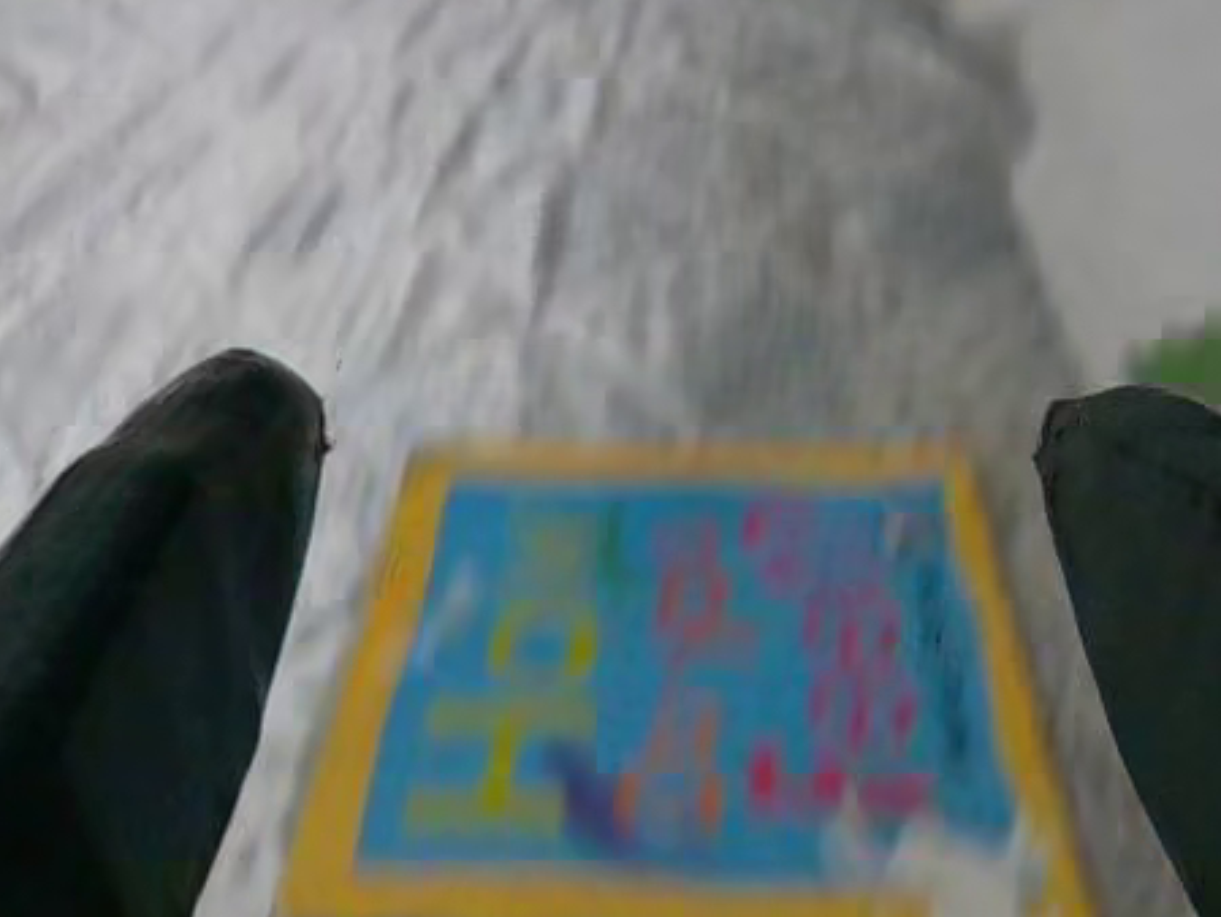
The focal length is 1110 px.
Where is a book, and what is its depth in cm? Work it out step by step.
Position in the image: (685, 714)
Edges: (335, 704), (1038, 725)
Apparent size = √((1038 - 335)² + (725 - 704)²) = 703 px
True size ≈ 19.2 cm
Distance = focal length × true size / apparent size = 1110 × 19.2 / 703 = 30.3 cm
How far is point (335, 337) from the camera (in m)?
0.47
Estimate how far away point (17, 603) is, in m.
0.06
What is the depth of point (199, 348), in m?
0.47
